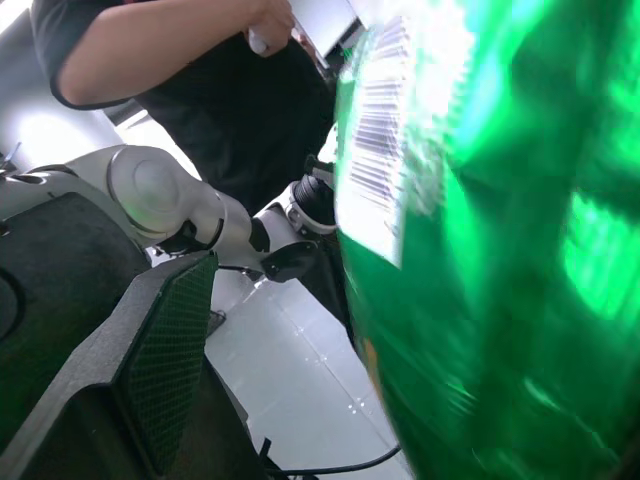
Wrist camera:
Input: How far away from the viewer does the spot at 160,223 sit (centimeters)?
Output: Around 27.6 cm.
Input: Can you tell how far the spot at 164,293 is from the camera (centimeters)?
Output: 7.4 cm from the camera.
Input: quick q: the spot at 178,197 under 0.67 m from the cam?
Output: yes
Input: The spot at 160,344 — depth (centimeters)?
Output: That's 6.9 cm.
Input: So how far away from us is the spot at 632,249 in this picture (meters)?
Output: About 0.073 m from the camera.
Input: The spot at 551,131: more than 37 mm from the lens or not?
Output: yes
